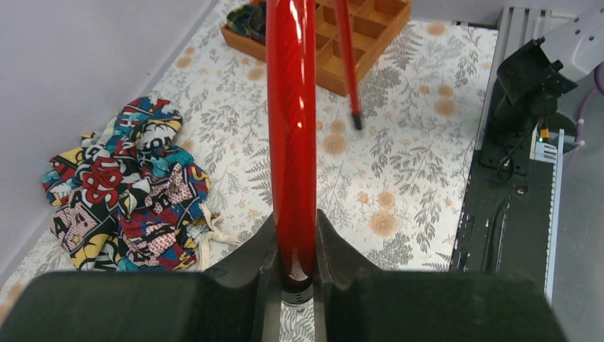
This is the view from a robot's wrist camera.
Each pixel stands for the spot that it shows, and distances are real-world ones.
The distance of pixel (418, 27) from pixel (80, 177) is about 0.740 m.
The distance from the camera to pixel (382, 237) is 0.482 m.
Looking at pixel (539, 268) and pixel (418, 27), what sits nearer the lens is pixel (539, 268).
Out of pixel (113, 20) and pixel (80, 177), the one further from the camera is pixel (113, 20).
As far as I can tell, pixel (53, 91) is 0.568 m from the camera.
The image puts pixel (63, 246) at a depth of 0.537 m.
